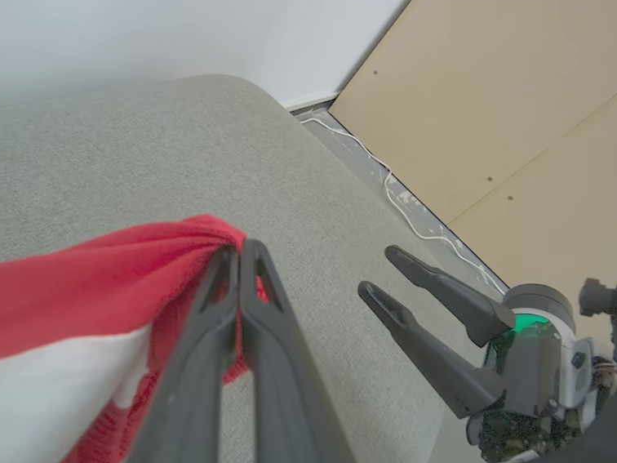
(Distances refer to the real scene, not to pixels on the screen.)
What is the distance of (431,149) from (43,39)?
0.954m

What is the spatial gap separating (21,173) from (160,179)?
0.120 metres

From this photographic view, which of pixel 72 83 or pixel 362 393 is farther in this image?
pixel 72 83

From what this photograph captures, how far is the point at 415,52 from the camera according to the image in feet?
3.514

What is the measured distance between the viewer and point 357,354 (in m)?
0.390

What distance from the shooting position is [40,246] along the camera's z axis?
25.7cm

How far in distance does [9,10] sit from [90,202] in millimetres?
235

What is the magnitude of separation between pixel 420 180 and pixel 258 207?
0.826 m

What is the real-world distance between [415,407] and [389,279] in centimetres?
14.1

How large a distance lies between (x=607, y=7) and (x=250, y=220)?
0.866m

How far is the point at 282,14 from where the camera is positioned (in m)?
0.713

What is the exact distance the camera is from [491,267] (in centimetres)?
113.7

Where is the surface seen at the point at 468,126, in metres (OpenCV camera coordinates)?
(0.386, -0.261, 1.053)

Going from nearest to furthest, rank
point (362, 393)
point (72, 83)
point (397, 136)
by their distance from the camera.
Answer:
point (362, 393) → point (72, 83) → point (397, 136)

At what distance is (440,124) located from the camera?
3.577 feet

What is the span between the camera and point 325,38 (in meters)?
0.909

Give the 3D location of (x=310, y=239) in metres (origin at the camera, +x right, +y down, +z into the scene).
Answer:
(0.001, 0.009, 0.441)

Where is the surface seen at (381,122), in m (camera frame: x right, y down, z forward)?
(0.203, -0.312, 1.179)

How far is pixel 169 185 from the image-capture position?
1.204 ft

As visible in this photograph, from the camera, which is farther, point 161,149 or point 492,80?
point 492,80

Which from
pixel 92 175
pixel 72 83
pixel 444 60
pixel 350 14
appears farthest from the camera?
pixel 444 60

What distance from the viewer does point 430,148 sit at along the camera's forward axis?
3.676ft

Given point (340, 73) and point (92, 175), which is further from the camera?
point (340, 73)
